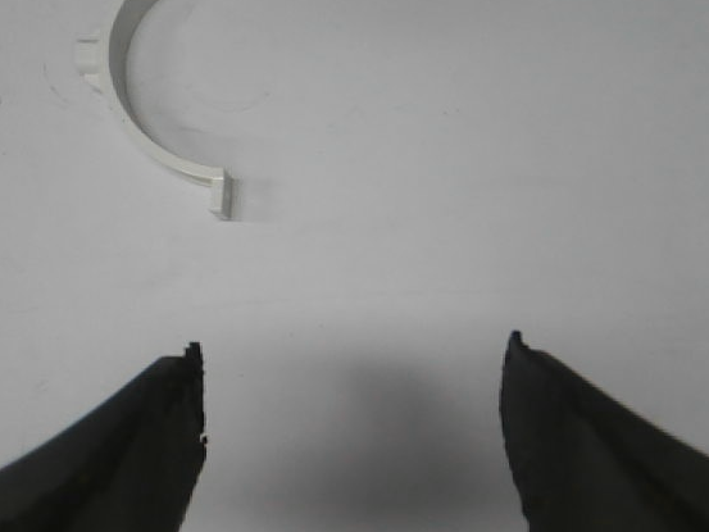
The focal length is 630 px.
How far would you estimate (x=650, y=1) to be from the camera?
1.059ft

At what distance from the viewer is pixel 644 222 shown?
0.305 metres

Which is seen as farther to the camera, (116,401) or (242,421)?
(242,421)

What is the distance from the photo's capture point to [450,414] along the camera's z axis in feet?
0.953

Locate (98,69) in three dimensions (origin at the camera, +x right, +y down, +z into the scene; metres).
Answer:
(-0.127, -0.097, 0.310)

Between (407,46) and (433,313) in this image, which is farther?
(407,46)

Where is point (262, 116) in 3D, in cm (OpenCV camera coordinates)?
(-4.6, -7.5, 31.2)

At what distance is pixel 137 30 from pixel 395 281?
18.3cm

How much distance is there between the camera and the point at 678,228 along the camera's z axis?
30.4cm

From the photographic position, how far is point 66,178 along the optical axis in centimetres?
30.6

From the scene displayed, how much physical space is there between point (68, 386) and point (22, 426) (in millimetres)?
26

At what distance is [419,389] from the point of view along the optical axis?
0.292m

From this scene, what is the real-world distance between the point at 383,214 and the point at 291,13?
0.116 meters

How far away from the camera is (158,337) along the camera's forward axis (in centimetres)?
29.5

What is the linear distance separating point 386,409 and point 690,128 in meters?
0.202

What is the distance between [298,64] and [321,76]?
0.043 ft

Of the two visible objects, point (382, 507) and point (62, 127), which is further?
point (62, 127)

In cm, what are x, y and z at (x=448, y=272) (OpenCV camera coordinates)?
(4.5, 0.3, 30.1)

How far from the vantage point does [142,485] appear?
0.094 metres

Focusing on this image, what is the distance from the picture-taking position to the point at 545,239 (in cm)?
30.4

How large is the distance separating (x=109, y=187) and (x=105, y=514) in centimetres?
25.1

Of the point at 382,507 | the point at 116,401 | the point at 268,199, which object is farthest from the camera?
the point at 268,199

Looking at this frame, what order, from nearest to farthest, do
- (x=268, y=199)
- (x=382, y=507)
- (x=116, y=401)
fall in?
(x=116, y=401), (x=382, y=507), (x=268, y=199)
